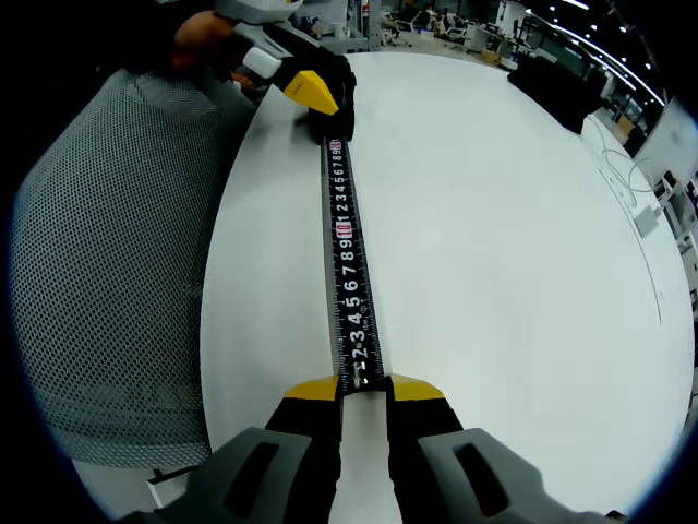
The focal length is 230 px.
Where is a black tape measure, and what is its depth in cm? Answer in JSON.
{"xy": [352, 319], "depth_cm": 12.9}
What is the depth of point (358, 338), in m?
0.124
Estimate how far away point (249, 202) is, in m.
0.184
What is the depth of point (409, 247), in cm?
15.9
